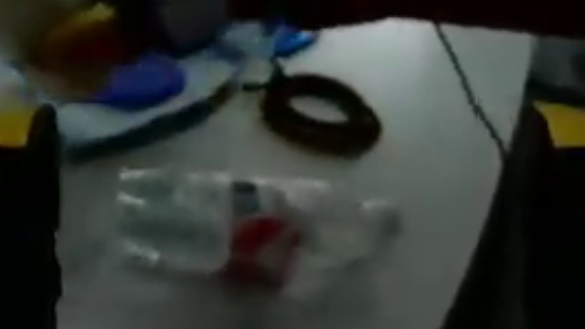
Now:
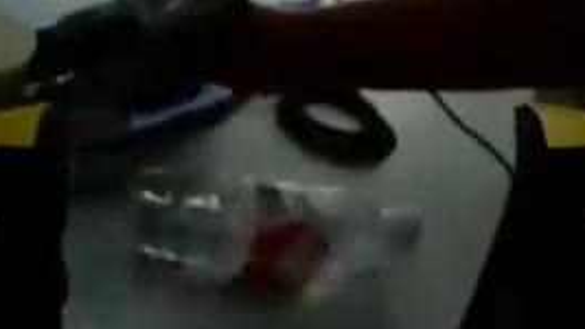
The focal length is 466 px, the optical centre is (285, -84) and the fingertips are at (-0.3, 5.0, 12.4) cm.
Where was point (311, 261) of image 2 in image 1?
[292, 257]
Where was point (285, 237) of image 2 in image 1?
[264, 235]
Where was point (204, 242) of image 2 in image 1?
[187, 238]
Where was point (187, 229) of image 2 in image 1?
[170, 225]
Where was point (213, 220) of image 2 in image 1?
[196, 216]
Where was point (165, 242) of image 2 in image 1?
[148, 239]
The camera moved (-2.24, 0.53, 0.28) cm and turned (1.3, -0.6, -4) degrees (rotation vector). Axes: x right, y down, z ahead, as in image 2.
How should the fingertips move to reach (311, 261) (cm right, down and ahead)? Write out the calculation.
In image 1: (292, 257)
Lens distortion: too large to triangulate
Depth by eye ~ 19.8 cm
Right of the camera ~ 1.4 cm
Down from the camera ~ 18.4 cm
Offset = (right, down, depth) - fingertips = (1.4, 18.4, 19.8) - (-0.3, 5.0, 12.4) = (1.7, 13.4, 7.4) cm
Between the fingers? no
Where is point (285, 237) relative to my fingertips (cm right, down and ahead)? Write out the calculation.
In image 1: (264, 235)
Lens distortion: too large to triangulate
Depth by eye ~ 19.7 cm
Right of the camera ~ 0.0 cm
Down from the camera ~ 16.5 cm
Offset = (right, down, depth) - fingertips = (0.0, 16.5, 19.7) - (-0.3, 5.0, 12.4) = (0.3, 11.5, 7.3) cm
Between the fingers? no
